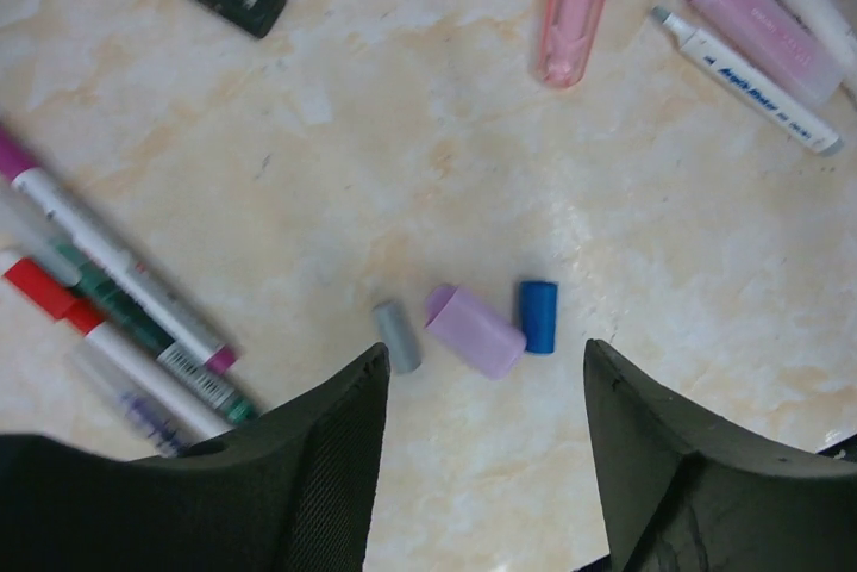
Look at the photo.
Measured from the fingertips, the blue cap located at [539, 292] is 7.6 cm away.
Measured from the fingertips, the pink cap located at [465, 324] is 6.4 cm away.
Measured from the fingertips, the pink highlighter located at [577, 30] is 14.5 cm away.
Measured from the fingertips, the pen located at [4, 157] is 18.9 cm away.
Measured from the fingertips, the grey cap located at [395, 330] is 7.8 cm away.
